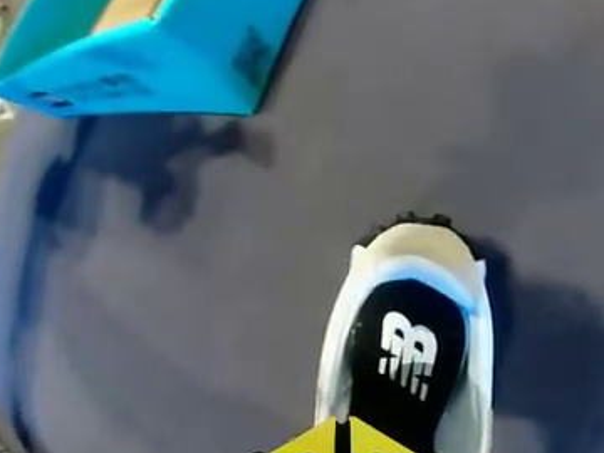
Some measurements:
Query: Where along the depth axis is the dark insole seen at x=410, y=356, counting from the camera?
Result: 16.6 centimetres
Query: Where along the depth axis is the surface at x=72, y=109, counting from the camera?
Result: 36.6 centimetres
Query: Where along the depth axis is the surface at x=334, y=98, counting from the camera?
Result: 27.8 centimetres
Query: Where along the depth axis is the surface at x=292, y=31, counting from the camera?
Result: 30.2 centimetres
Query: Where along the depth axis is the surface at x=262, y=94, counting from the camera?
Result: 30.0 centimetres
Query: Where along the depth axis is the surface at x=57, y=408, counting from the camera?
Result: 36.4 centimetres
